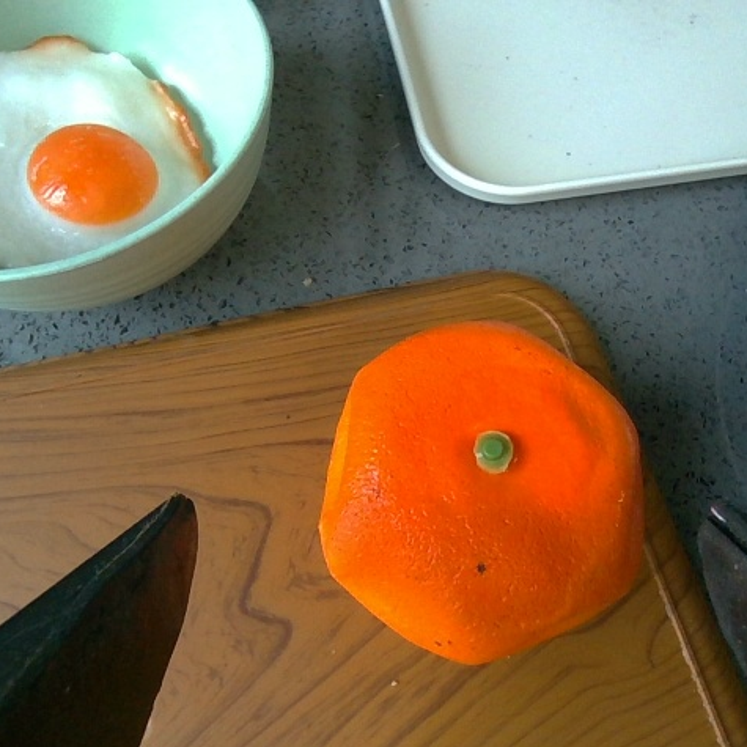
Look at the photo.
1. If you compare how far the plate seen at x=540, y=98 and the orange seen at x=480, y=526 are from the gripper's fingertips, which one is closer? Format: JSON
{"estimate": "orange"}
2. Is the plate seen at x=540, y=98 sitting left or right of the wooden cutting board seen at x=19, y=467 in the photo? Format: JSON
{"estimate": "right"}
3. To end up at the wooden cutting board seen at x=19, y=467, does the orange seen at x=480, y=526 have to move farther from the camera or closer to it? Format: JSON
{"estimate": "farther"}
